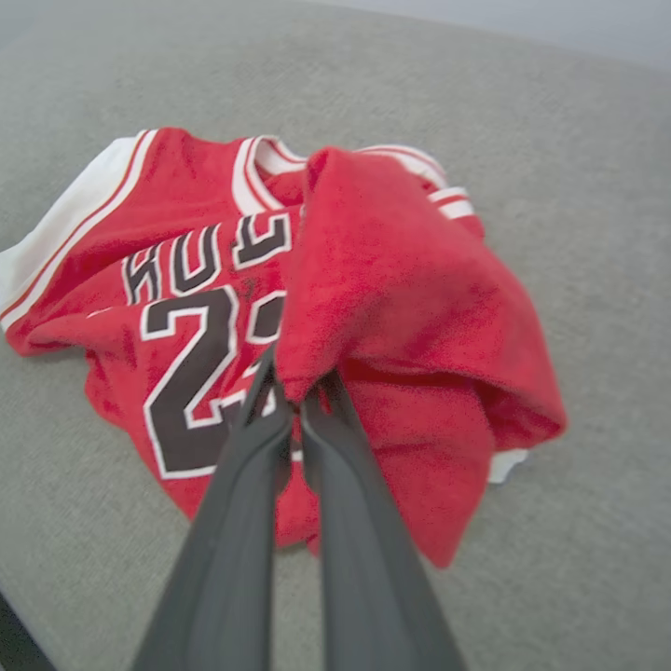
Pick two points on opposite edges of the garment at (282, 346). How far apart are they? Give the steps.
Real span ≈ 18.7 cm
Opposite edges: (156, 478), (445, 176)
Span in the image = sqrt((445 - 156)^2 + (478 - 176)^2) = 418 px
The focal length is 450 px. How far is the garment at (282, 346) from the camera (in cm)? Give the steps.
Distance = focal length * real span / span in the image = 450 * 18.7 / 418 = 20.1 cm
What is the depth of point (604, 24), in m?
0.43
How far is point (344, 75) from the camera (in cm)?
33.9
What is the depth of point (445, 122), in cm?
29.0
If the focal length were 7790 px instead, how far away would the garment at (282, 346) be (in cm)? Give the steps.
Distance = focal length * real span / span in the image = 7790 * 18.7 / 418 = 348.5 cm
